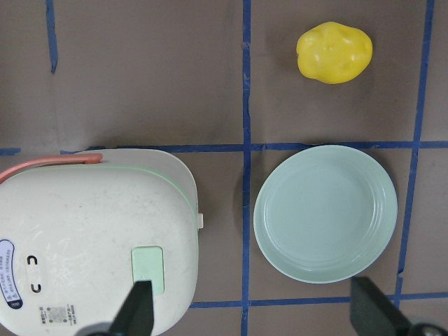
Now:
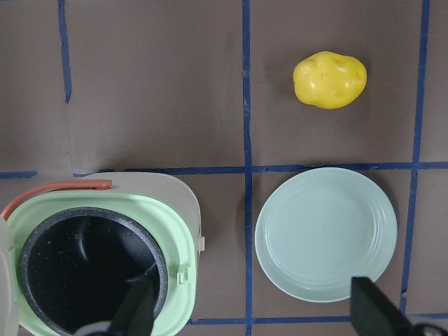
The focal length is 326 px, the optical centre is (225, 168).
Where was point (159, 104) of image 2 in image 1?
[153, 77]
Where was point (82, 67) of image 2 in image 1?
[70, 35]
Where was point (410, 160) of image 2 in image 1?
[411, 139]
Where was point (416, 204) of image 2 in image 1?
[416, 184]
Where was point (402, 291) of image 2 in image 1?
[399, 271]
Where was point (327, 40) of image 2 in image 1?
[331, 11]
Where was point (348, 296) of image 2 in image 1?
[347, 277]
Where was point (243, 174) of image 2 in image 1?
[241, 152]
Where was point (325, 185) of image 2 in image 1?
[325, 164]
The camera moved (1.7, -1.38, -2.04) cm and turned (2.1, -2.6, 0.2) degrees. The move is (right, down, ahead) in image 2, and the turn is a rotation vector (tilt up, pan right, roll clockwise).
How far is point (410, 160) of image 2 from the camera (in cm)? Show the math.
In image 1: (411, 139)
Lens distortion: small
Corrected for the turn = (411, 139) rotated by (-2.1, 2.6, -0.2) degrees = (431, 150)
Shift in x = 431 - 410 = 21 px
Pixels from centre = 431 - 225 = 206 px
Depth = (focal length * move right - pixels from centre * move ahead) / shift = (326 * 1.7 - 206 * (-2.04)) / 21 = (554.2 - (-420.24)) / 21 = 974.44 / 21 = 46.4 cm
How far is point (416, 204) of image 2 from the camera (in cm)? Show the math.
In image 1: (416, 184)
Lens distortion: small
Corrected for the turn = (416, 184) rotated by (-2.1, 2.6, -0.2) degrees = (437, 196)
Shift in x = 437 - 416 = 21 px
Pixels from centre = 437 - 225 = 212 px
Depth = (focal length * move right - pixels from centre * move ahead) / shift = (326 * 1.7 - 212 * (-2.04)) / 21 = (554.2 - (-432.48)) / 21 = 986.68 / 21 = 47.0 cm
